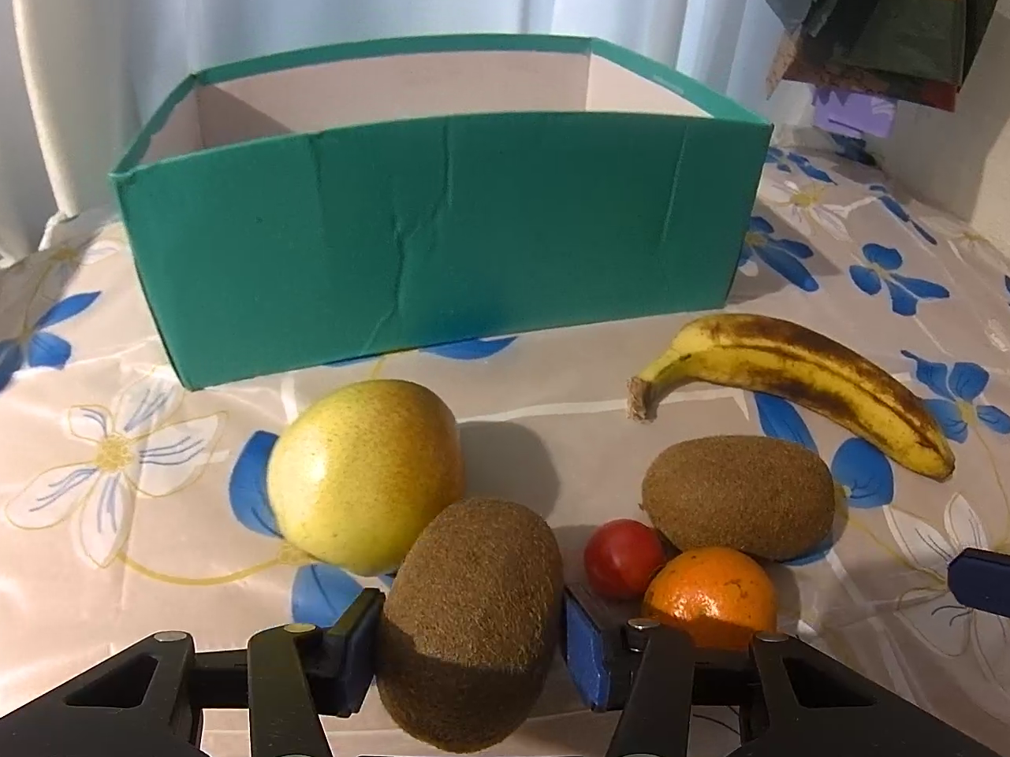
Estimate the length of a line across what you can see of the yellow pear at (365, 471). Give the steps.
Real span: about 6.3 cm
Endpoints: (295, 548), (436, 396)
Apparent span = sqrt((436 - 295)^2 + (548 - 396)^2) = 207 px
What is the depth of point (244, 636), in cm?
17.7
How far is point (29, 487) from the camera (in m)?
0.213
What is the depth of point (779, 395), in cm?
25.3
